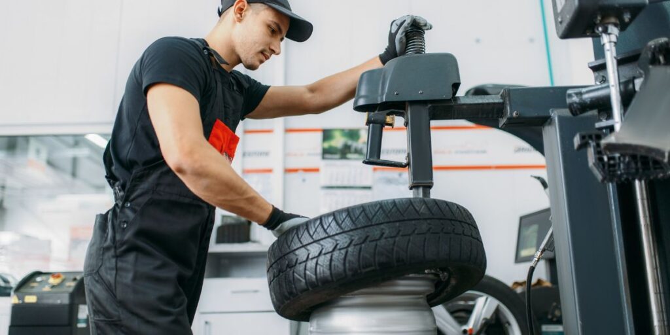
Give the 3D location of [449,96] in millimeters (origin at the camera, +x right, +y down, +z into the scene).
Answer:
(234, -145, 1131)

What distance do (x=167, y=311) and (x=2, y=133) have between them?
10.7 ft

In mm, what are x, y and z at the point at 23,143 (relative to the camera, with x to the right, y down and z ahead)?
(-2095, -161, 3730)

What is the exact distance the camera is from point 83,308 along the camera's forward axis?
289 centimetres

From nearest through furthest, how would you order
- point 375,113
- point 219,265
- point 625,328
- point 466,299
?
point 625,328 → point 375,113 → point 466,299 → point 219,265

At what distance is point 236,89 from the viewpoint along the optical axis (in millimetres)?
1391

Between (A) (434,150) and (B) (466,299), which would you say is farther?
(A) (434,150)

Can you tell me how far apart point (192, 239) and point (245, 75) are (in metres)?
0.52

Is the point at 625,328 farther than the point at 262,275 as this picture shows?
No

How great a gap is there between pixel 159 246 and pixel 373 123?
521 mm

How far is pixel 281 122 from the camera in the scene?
3.65 meters

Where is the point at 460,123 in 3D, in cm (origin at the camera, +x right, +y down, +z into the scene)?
(84, -29, 368)

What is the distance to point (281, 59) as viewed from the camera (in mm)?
3734

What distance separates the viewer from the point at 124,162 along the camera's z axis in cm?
119

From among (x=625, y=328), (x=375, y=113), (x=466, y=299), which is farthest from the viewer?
(x=466, y=299)

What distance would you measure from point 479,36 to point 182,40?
116 inches

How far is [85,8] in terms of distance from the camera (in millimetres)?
3861

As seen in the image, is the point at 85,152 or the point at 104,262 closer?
the point at 104,262

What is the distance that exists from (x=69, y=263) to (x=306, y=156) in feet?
5.38

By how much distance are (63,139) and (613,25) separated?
3662 millimetres

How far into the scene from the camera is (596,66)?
1.02 meters

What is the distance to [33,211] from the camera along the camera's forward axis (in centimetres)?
359

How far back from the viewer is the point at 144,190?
3.76 feet
